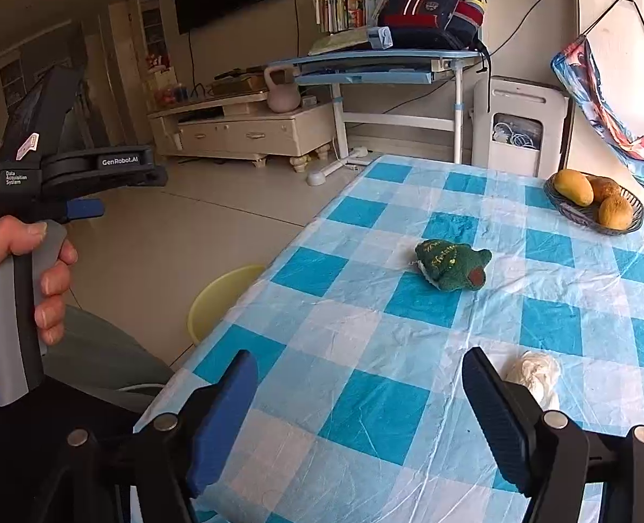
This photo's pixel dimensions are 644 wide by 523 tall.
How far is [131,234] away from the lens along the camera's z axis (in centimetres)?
146.7

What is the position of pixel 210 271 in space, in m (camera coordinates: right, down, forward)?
(-0.382, 0.033, 1.090)

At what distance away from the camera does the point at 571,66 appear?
2.327 ft

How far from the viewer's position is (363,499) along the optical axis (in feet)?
0.48

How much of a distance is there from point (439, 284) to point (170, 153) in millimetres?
2578

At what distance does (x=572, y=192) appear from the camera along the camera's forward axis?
327 mm

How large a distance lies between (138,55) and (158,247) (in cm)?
316.1

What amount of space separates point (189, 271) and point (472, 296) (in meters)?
1.04

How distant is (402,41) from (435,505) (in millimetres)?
1150

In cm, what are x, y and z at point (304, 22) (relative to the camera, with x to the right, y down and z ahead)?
(-13.3, -129.9, 147.7)

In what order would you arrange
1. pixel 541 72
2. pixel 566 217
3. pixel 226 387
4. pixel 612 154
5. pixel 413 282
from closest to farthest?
pixel 226 387 < pixel 413 282 < pixel 566 217 < pixel 612 154 < pixel 541 72

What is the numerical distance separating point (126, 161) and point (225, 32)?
89.79 inches

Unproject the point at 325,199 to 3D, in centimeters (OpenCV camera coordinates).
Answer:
(1.2, -25.4, 135.9)

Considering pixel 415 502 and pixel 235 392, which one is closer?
pixel 235 392

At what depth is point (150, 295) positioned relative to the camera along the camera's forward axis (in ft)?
3.44

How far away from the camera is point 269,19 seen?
1.58 m

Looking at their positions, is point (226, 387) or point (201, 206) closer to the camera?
point (226, 387)

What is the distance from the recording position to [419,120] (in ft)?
4.12

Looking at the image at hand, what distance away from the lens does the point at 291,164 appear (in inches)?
63.44

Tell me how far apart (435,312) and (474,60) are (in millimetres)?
1160

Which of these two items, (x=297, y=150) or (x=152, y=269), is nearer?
(x=152, y=269)

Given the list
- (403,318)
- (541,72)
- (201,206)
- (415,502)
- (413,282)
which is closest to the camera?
(415,502)

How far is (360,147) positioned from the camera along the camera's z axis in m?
1.70
